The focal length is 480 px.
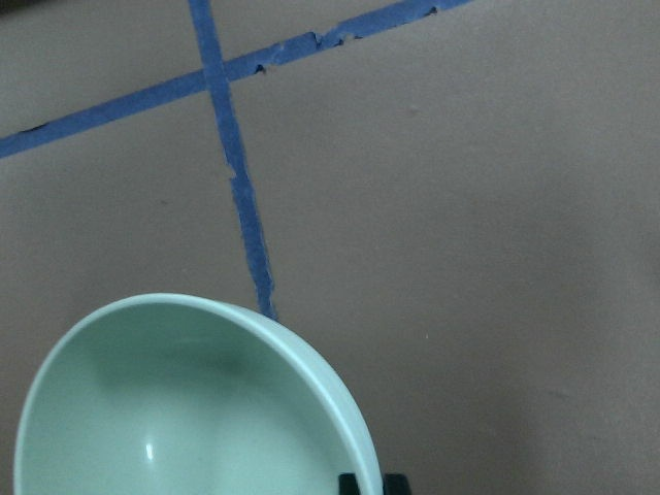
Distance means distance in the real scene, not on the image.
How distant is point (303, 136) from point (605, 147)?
0.392ft

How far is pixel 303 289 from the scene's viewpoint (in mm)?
203

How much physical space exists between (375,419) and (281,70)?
6.03 inches

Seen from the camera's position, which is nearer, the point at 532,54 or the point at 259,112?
the point at 532,54

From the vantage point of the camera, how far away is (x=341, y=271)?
200 mm

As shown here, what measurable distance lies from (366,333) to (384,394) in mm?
25

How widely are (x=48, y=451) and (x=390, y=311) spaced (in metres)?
0.140

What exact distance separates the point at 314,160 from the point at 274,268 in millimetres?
49

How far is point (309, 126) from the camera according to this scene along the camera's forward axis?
20.4 cm

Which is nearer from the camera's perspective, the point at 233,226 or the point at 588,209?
the point at 588,209

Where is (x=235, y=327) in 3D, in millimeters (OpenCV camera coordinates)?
(-37, 31, 184)

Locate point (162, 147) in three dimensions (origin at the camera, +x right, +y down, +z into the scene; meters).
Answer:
(-0.077, -0.045, 0.217)

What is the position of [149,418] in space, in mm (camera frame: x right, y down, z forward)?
(-74, 70, 192)

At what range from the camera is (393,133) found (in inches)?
7.78

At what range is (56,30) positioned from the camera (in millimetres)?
229

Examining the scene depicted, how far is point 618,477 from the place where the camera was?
17.7 cm

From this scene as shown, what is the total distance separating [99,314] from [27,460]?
2.32 inches

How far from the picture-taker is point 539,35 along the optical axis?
188 mm

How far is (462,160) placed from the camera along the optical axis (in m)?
0.192

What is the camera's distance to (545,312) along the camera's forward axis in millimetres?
184

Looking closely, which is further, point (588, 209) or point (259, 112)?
point (259, 112)
